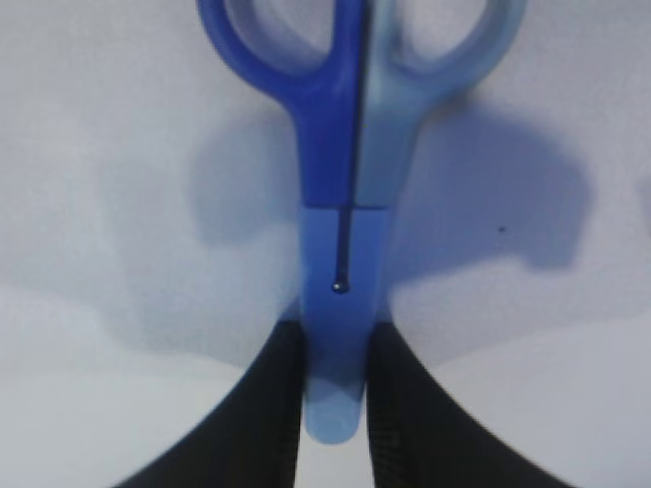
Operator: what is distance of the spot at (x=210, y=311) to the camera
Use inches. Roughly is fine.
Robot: 4 in
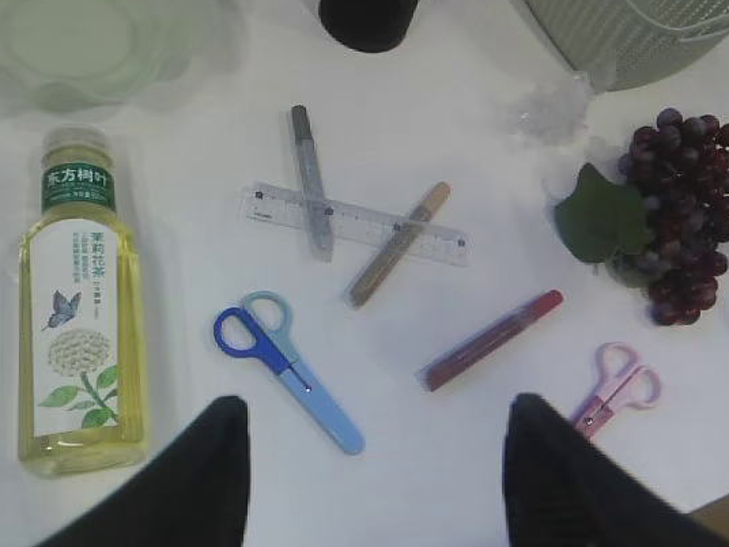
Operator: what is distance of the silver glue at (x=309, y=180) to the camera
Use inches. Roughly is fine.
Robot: 19 in
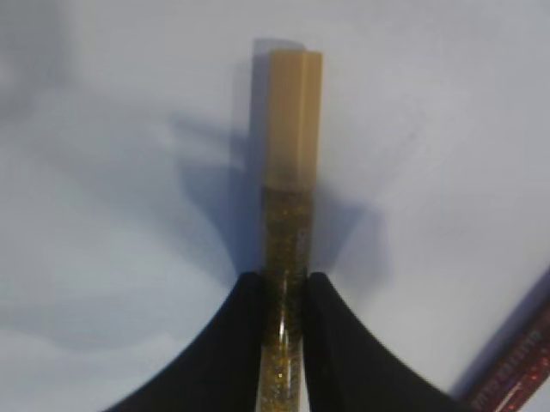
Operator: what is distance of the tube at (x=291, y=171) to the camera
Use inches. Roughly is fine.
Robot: 4 in
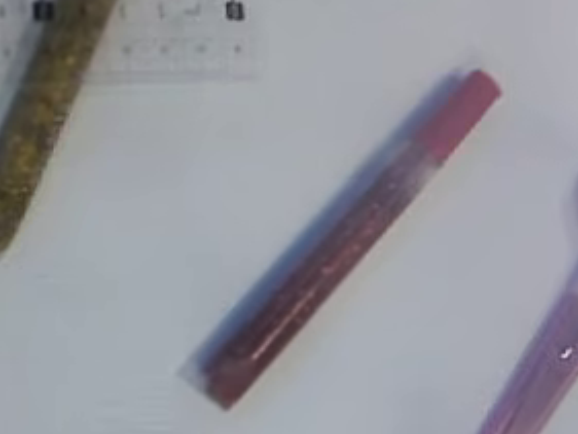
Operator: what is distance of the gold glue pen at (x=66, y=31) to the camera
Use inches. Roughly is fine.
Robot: 11 in
